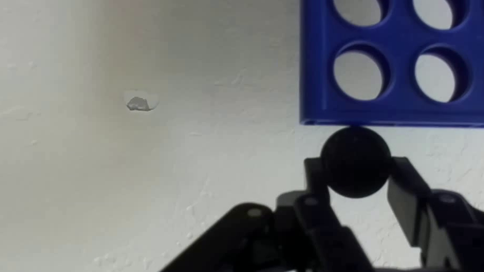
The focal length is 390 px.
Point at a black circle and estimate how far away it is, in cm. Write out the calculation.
Pixel: (355, 156)
Endpoints: (348, 127), (365, 196)
Size in the image = √((365 − 348)² + (196 − 127)²) = 71 px
Actual size ≈ 3.0 cm
Distance from the camera = focal length × actual size ÷ size in the image = 390 × 3.0 ÷ 71 = 16.5 cm
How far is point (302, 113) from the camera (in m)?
0.158
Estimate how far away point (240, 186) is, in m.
0.246
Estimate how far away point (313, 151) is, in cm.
26.3
